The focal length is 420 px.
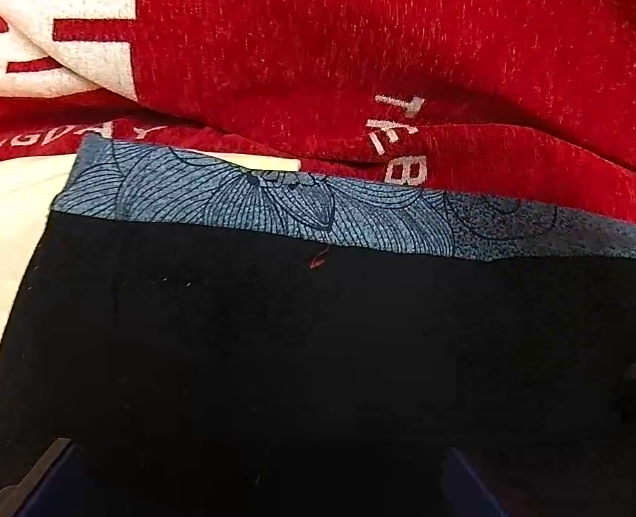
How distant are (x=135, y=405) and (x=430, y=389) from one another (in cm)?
11.2

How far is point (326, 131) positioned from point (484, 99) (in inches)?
4.45

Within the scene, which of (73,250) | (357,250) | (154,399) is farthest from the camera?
(357,250)

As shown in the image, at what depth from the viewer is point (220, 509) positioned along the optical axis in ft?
0.393

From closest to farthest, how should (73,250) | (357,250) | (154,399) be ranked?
(154,399), (73,250), (357,250)

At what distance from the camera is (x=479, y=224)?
0.711ft

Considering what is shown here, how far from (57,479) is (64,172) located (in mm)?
212

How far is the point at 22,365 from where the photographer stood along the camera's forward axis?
132 mm

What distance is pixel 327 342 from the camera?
0.164m

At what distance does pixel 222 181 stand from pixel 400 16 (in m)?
0.146

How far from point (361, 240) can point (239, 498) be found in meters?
0.128

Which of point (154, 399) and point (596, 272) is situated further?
point (596, 272)

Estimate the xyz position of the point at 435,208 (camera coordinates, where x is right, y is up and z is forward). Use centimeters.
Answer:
(6.3, 2.7, 21.9)

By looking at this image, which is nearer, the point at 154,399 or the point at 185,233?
the point at 154,399

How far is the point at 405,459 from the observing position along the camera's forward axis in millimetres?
139

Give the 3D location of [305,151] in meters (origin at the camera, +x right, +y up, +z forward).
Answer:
(-0.007, 0.075, 0.292)

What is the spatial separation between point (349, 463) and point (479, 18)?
0.829 ft

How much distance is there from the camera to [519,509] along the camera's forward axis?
0.072m

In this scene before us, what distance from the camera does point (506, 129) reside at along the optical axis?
10.38 inches

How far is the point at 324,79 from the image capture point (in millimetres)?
265

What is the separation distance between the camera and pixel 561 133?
0.253 m

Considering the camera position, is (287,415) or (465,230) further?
(465,230)

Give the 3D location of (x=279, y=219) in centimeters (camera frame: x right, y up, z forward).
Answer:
(-1.8, 1.9, 20.0)
